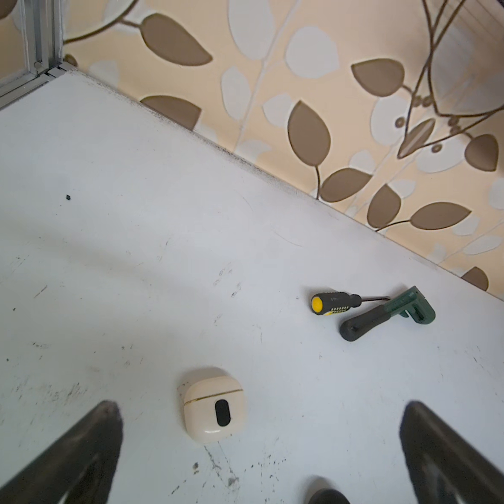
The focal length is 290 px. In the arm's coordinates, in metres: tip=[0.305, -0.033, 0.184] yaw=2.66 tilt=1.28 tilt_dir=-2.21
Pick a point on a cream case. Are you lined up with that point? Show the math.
Cream case: at (213, 405)
Where the gripper would land if lowered straight down: (144, 494)
Offset right in the picture ≈ 0.035 m
Offset up in the picture ≈ 0.053 m
Picture right, in the arm's axes = (cos(yaw), sin(yaw)) = (cos(2.66), sin(2.66)) = (-0.886, 0.463)
Picture up, in the arm's axes = (-sin(yaw), cos(yaw)) = (-0.463, -0.886)
Move = offset right · picture right + offset up · picture up = 0.035 · (-0.886, 0.463) + 0.053 · (-0.463, -0.886) = (-0.056, -0.031) m
Goal = tip + move = (0.305, -0.033) + (-0.056, -0.031) = (0.249, -0.064) m
Distance to move = √((-0.056)² + (-0.031)²) = 0.064 m
Lined up (within 0.02 m)? 0.064 ≥ 0.02, so no
